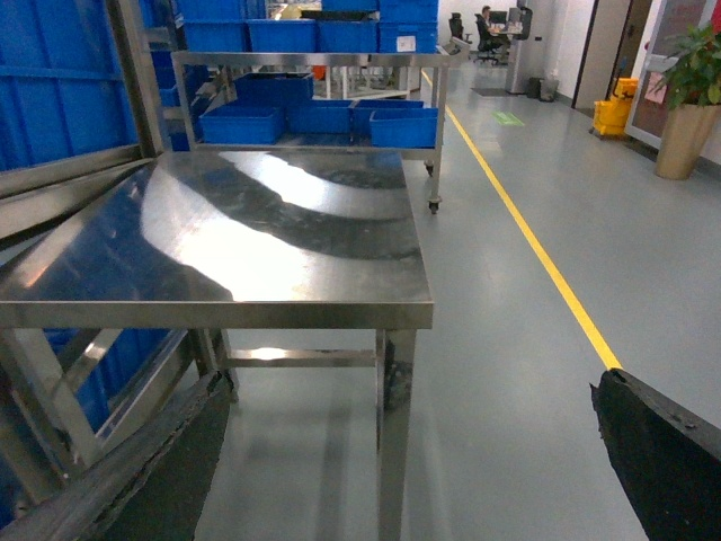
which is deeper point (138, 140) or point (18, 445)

Point (138, 140), I'd say.

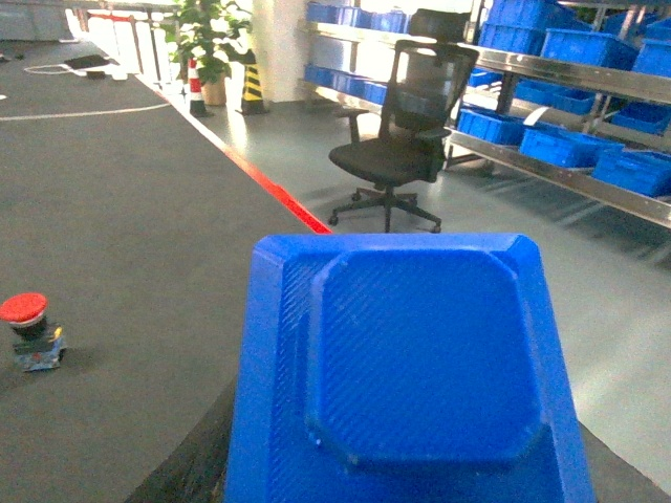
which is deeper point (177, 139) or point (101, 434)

Point (177, 139), I'd say.

